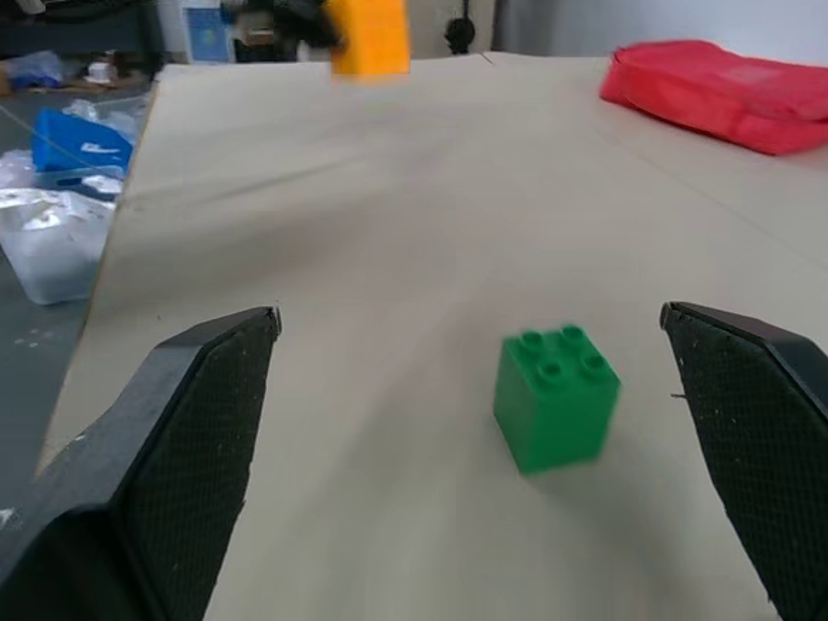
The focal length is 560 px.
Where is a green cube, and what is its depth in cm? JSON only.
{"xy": [559, 389], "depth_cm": 17.4}
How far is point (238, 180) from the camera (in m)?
0.386
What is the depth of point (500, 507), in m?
0.179
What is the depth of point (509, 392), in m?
0.194
